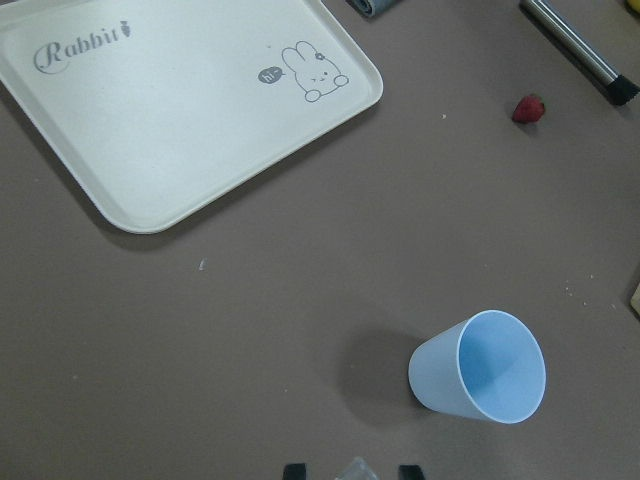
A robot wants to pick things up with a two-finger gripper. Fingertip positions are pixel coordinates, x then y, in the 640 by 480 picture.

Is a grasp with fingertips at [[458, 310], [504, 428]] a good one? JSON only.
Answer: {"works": true}

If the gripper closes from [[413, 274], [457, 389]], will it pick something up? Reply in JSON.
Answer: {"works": false, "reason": "slips"}

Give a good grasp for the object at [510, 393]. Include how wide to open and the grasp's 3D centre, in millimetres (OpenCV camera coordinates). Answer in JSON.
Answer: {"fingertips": [[460, 309], [493, 433]], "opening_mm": 90, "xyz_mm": [116, 94, 346]}

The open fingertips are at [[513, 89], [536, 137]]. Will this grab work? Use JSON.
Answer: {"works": true}

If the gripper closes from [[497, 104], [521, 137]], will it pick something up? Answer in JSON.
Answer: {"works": false, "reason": "misses"}

